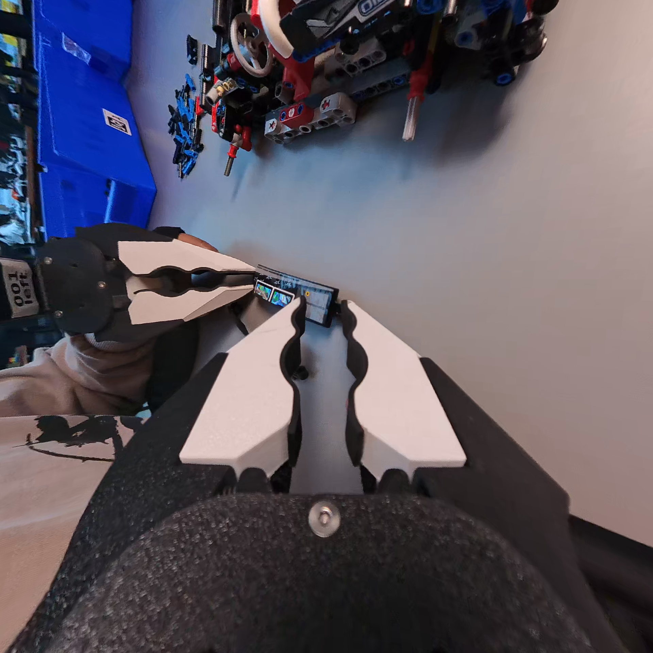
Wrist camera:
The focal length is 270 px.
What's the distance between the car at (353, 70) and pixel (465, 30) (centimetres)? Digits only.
5.9
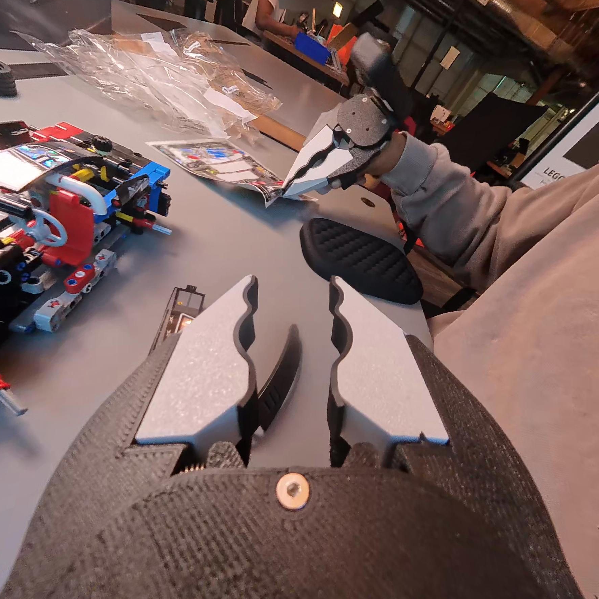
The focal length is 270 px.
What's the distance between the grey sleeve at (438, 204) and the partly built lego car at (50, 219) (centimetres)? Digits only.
44.9
